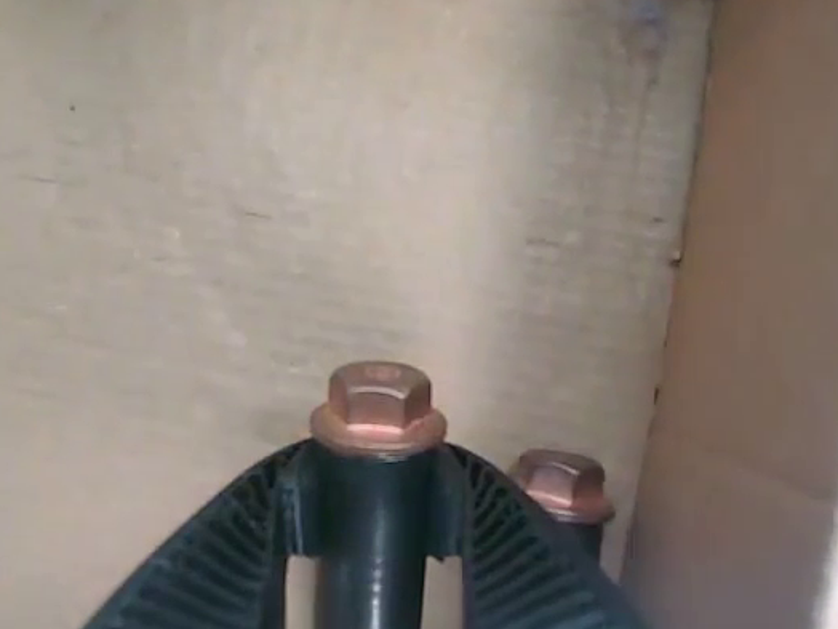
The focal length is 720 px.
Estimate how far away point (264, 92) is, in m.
0.153
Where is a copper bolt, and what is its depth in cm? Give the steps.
Position in the image: (565, 480)
Edge pixels: (529, 450), (609, 517)
Apparent span = sqrt((609 - 529)**2 + (517 - 450)**2) = 104 px
Actual span ~ 2.0 cm
Depth = focal length * actual span / apparent span = 720 * 2.0 / 104 = 13.8 cm
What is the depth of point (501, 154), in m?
0.150
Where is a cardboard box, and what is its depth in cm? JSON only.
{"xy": [245, 168], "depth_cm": 15.3}
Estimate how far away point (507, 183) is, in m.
0.150
